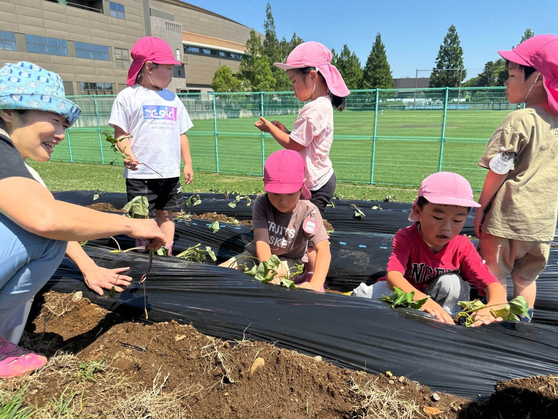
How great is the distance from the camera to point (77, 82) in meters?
31.0

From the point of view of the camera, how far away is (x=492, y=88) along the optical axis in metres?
7.95

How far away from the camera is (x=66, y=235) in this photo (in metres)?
1.32

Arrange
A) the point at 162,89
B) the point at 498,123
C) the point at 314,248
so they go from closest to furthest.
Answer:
the point at 314,248 < the point at 162,89 < the point at 498,123

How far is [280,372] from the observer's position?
55.9 inches

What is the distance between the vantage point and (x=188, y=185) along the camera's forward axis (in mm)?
7668

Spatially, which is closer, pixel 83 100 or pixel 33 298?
pixel 33 298

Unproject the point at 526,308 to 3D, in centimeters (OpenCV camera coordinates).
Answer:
(108, 43, 159)

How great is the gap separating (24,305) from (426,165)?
10109 mm

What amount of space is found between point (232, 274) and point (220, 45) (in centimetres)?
5604

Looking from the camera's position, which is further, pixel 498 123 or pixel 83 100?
pixel 83 100

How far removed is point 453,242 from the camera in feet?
6.66

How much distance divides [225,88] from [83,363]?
1581 inches

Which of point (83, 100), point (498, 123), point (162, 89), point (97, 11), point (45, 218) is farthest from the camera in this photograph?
point (97, 11)

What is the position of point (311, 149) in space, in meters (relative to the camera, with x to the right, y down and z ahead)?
(0.25, -0.46, 2.80)

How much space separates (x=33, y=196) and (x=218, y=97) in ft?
33.1

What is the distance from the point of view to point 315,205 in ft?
8.71

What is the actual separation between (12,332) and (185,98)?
1182 centimetres

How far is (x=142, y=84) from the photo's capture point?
302 centimetres

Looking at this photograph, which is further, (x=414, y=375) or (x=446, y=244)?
(x=446, y=244)

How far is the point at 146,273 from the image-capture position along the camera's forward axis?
5.93ft

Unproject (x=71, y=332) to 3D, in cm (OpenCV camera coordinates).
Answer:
(-100, 59, 176)

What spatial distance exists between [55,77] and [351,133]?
13358 mm
